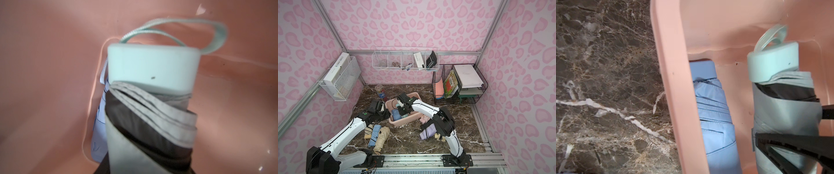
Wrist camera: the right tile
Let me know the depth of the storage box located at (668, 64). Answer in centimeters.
7.8 centimeters
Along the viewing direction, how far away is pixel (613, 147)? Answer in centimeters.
19.3 centimeters
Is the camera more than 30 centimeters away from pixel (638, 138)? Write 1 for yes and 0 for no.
0
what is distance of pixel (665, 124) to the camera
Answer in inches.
8.4 inches
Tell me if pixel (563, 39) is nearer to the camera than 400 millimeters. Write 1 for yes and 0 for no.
1
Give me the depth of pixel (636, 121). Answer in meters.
0.204 meters
